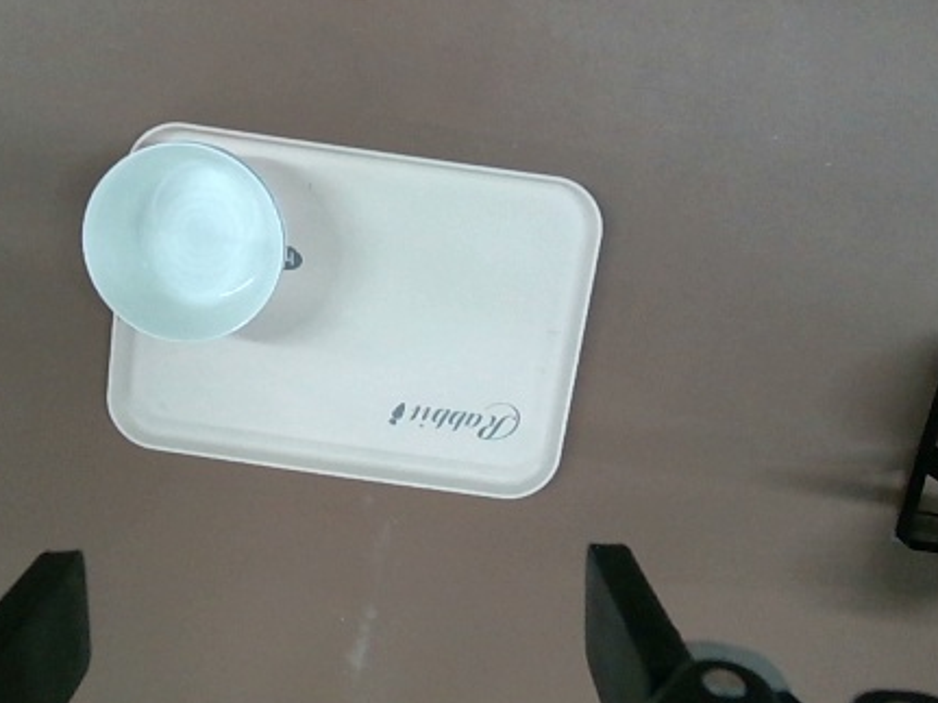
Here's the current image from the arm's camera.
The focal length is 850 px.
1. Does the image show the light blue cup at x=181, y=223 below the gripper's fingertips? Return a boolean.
False
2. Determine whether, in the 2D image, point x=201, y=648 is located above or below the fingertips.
Below
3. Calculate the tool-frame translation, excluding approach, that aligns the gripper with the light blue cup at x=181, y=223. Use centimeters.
12.4 centimeters left / 4.3 centimeters up
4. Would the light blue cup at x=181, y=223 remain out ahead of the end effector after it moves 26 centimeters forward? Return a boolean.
True
